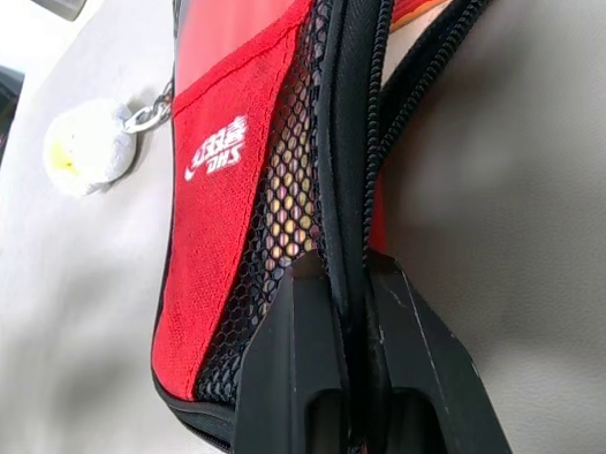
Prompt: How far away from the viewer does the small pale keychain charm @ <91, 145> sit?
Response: Roughly 28.1 cm.

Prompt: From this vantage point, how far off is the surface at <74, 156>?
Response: Roughly 29.1 cm.

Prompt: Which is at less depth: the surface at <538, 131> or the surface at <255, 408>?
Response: The surface at <255, 408>.

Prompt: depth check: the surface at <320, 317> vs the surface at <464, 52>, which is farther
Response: The surface at <464, 52>.

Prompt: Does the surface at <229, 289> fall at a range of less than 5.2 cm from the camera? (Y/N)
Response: N.

